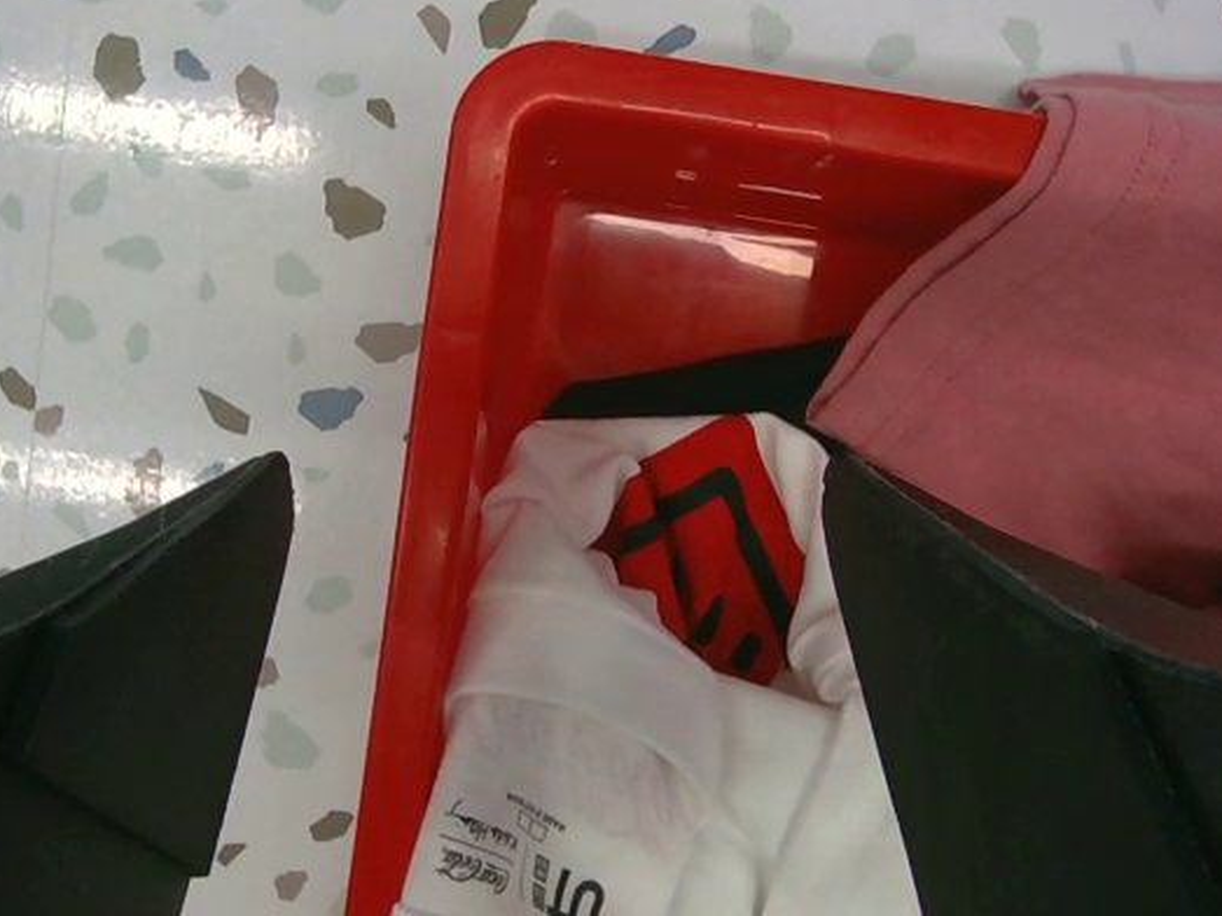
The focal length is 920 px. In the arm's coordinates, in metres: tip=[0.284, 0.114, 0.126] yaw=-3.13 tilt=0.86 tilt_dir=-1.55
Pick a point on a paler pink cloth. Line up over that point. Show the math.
Paler pink cloth: pixel (1071, 372)
Going straight down, the gripper lands at: (566, 431)
Error right in the image: about 0.122 m
Error up in the image: about 0.016 m
Image right, in the arm's axes = (cos(yaw), sin(yaw)) = (cos(-3.13), sin(-3.13)) = (-1.000, -0.012)
Image up, in the arm's axes = (-sin(yaw), cos(yaw)) = (0.012, -1.000)
Move = error right * image right + error up * image up = 0.122 * (-1.000, -0.012) + 0.016 * (0.012, -1.000) = (-0.122, -0.017) m
Target = tip + move = (0.284, 0.114) + (-0.122, -0.017) = (0.162, 0.097) m
Length of the move = sqrt((-0.122)^2 + (-0.017)^2) = 0.123 m
Lined up to begin with (within 0.02 m)? 0.123 >= 0.02, so no
